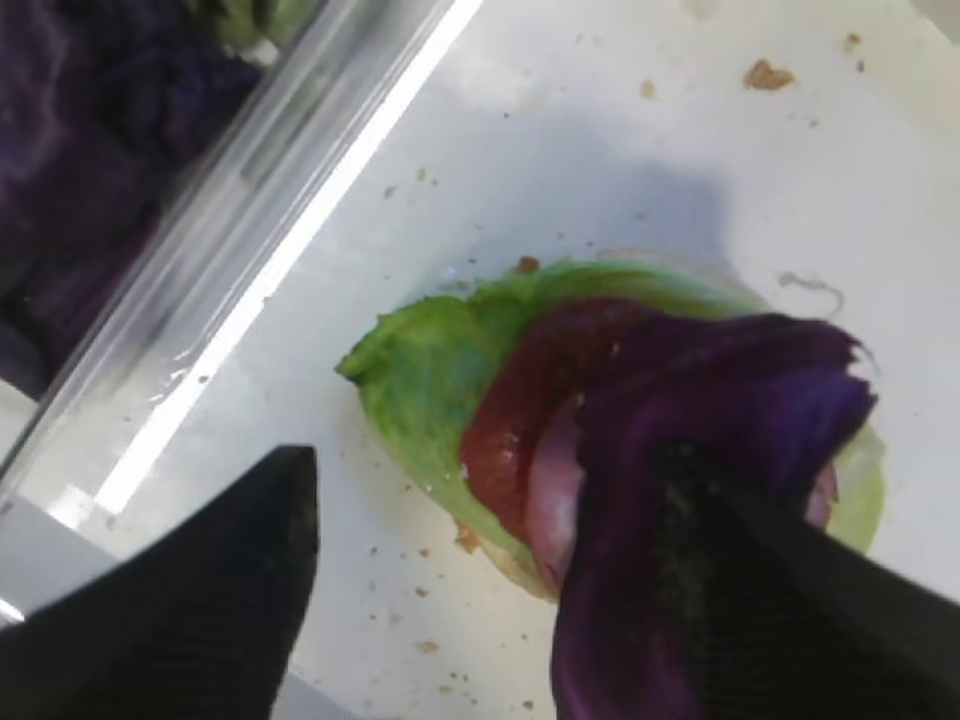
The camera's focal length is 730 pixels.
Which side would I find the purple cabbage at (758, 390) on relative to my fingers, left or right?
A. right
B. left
A. right
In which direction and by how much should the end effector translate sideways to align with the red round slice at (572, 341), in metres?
Right 0.019 m.
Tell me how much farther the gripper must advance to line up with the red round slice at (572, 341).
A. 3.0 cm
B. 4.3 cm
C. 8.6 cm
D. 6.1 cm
B. 4.3 cm
